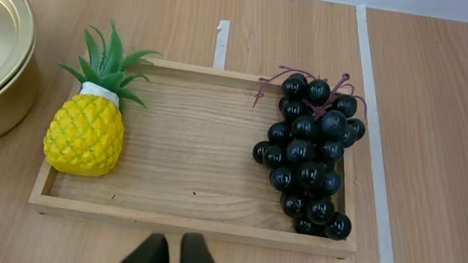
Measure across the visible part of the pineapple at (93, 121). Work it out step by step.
True size: about 12.2 cm
Edge pixels: (82, 175), (115, 27)
Size in the image = sqrt((115 - 82)^2 + (175 - 27)^2) = 152 px
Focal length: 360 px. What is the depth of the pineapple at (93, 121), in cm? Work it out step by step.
Distance = focal length * true size / size in the image = 360 * 12.2 / 152 = 28.9 cm
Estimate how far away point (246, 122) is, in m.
0.347
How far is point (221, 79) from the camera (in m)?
0.355
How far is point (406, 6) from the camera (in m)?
0.440
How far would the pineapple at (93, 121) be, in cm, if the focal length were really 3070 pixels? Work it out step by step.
Distance = focal length * true size / size in the image = 3070 * 12.2 / 152 = 246.4 cm
